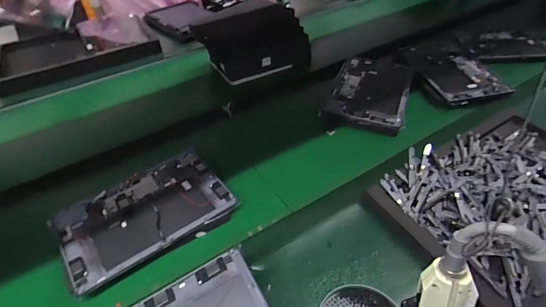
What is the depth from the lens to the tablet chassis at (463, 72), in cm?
82.8
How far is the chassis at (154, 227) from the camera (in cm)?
55.9
